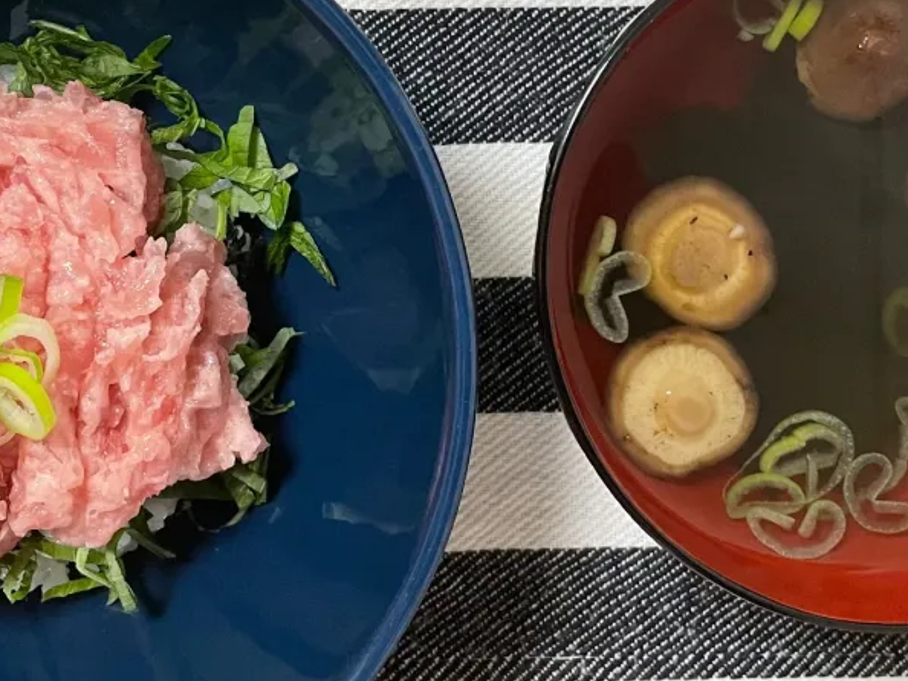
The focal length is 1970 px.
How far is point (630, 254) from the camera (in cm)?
34.8
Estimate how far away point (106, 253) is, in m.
0.307
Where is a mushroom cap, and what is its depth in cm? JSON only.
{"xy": [703, 253], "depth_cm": 35.3}
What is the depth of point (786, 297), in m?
0.357
